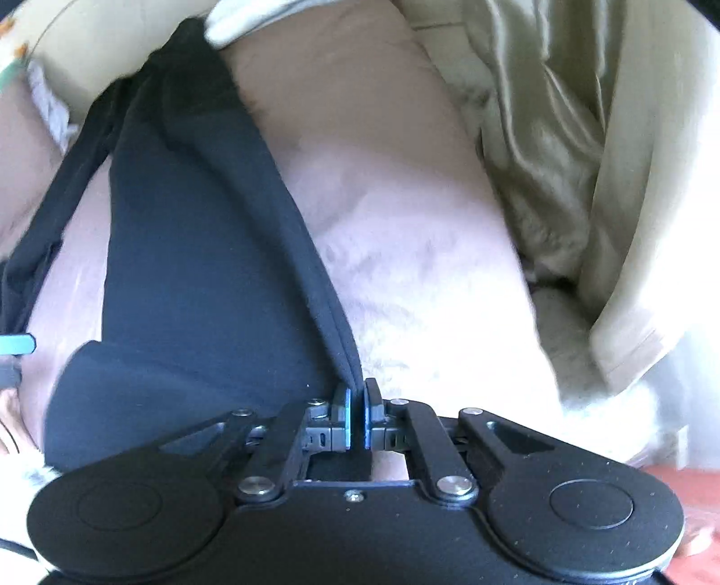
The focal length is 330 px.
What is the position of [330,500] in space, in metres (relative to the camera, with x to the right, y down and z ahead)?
(-0.004, 0.034, 0.052)

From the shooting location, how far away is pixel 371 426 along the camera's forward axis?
0.10 meters

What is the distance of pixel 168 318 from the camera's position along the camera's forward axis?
15.8cm

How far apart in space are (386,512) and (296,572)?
0.02 meters

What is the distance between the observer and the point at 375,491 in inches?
2.16

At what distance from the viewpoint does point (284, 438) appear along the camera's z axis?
0.07 metres

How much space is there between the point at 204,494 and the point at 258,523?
0.01m

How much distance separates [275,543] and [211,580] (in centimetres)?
1.2

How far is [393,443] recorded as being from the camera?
0.09 metres

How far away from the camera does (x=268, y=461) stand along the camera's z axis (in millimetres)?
61

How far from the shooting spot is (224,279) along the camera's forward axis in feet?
0.52

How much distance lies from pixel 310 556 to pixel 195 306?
0.14m

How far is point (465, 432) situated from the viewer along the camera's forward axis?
0.257 ft

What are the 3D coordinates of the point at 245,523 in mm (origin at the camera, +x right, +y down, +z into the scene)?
(-17, 35, 44)

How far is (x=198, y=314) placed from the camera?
156 mm

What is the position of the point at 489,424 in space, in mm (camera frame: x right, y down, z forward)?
(36, 31, 78)
